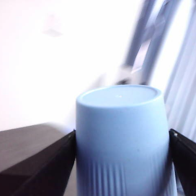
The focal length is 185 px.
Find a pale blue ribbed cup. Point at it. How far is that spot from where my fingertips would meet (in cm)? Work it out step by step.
Where the fingertips would meet: at (123, 135), depth ~ 13.3 cm
Pale blue ribbed cup: at (122, 134), depth ~ 9.8 cm
Ahead = object depth - fingertip depth = 9.8 - 13.3 = -3.5 cm
Right of the fingertips ~ 0.0 cm
Down from the fingertips ~ -0.7 cm
Total distance = sqrt(ahead**2 + right**2 + down**2) = sqrt((-3.5)**2 + 0.0**2 + (-0.7)**2) = 3.6 cm
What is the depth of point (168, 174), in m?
0.11
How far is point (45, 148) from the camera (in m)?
0.10
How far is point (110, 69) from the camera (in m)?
1.26
